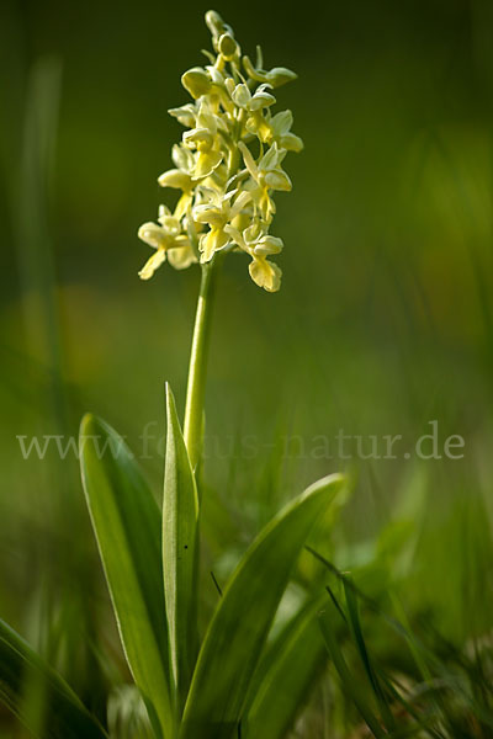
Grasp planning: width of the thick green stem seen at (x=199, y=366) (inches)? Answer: Best guess: 0.2in.
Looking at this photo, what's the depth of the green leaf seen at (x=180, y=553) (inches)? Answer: Somewhere near 12.6in.
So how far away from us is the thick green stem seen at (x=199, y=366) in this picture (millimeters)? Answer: Maybe 337mm.
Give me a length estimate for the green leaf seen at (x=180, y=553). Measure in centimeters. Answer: My estimate is 10.3cm.
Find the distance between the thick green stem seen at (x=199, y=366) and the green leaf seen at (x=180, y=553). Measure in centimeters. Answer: roughly 6.2cm
